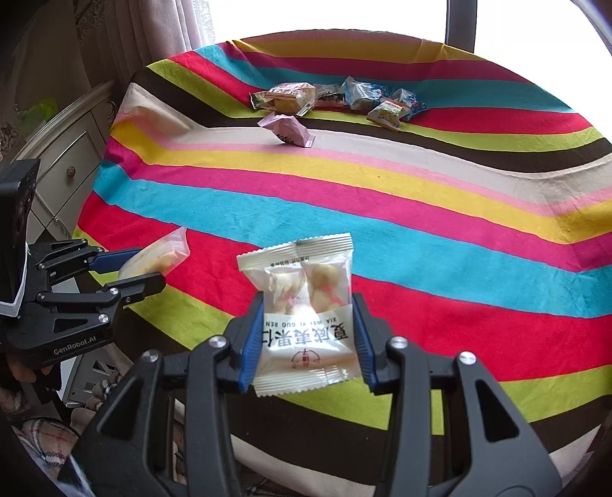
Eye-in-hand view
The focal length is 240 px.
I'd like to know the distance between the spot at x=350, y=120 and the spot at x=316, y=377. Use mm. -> Approx. 407 millimeters
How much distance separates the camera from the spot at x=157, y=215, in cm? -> Approx. 25.6 centimeters
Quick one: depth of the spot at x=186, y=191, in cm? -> Approx. 28.0 centimeters
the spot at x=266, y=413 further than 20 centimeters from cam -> No
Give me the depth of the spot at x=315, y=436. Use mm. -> Approx. 104 millimeters
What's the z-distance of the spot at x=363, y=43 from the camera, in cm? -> Approx. 35.1 centimeters
